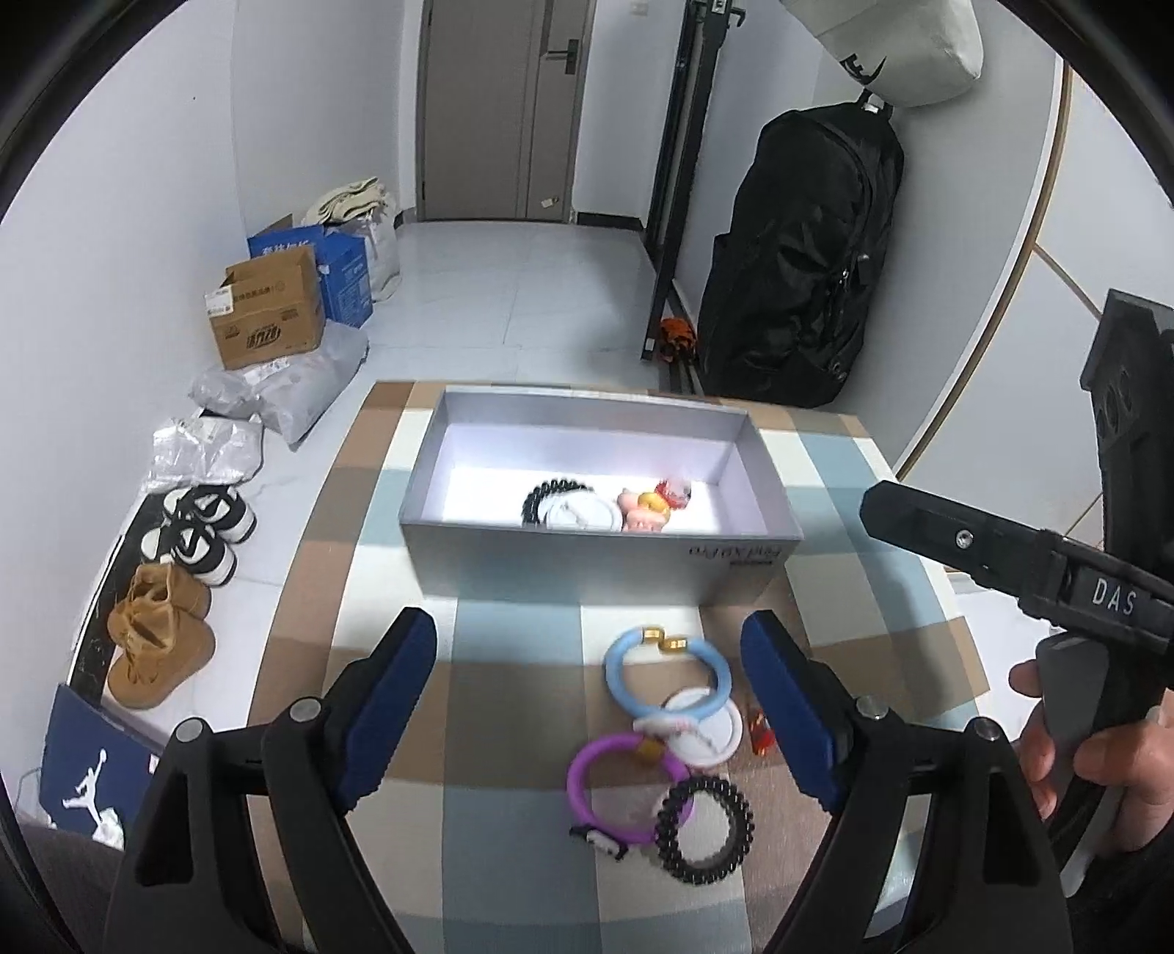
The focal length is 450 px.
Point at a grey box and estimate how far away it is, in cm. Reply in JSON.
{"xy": [491, 445], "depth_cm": 26.6}
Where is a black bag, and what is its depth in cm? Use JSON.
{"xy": [800, 256], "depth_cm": 40.5}
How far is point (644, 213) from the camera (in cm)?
206.1
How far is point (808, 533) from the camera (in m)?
0.276
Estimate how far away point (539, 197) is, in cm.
198.8
